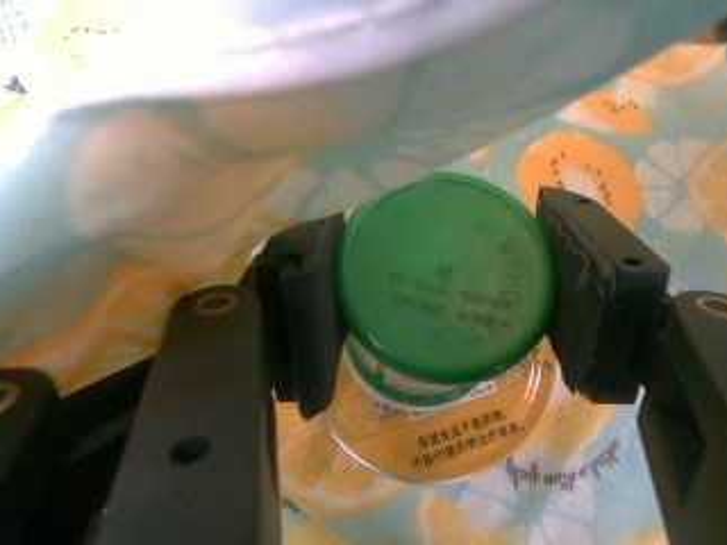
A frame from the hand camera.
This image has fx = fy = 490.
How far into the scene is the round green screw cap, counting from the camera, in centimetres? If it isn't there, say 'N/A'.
approximately 9cm

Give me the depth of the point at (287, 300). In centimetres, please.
approximately 8cm

